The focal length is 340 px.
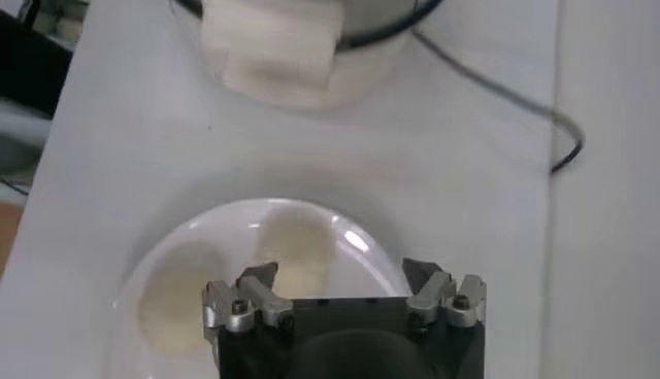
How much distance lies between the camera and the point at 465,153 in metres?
0.440

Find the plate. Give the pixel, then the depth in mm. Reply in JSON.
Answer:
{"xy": [222, 229], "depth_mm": 358}

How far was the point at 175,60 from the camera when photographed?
39.4cm

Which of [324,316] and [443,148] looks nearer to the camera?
[324,316]

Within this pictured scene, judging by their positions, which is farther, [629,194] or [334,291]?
[629,194]

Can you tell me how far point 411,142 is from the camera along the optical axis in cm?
43.0

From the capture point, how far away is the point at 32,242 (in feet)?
1.135

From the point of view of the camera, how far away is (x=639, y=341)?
44.0 centimetres

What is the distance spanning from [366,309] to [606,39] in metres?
0.583

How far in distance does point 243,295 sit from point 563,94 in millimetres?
512

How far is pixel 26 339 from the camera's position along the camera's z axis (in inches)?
13.10

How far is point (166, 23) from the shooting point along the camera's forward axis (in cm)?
39.8

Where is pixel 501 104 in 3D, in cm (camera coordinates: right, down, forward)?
(22.6, -12.0, 45.8)

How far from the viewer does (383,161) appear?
42.0 centimetres

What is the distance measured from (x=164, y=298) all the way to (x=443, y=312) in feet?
0.963

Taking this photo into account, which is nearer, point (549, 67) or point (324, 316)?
point (324, 316)

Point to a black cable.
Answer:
(515, 99)

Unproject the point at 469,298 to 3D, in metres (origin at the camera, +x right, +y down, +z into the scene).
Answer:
(0.064, 0.050, 0.161)

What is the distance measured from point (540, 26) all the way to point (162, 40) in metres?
0.506
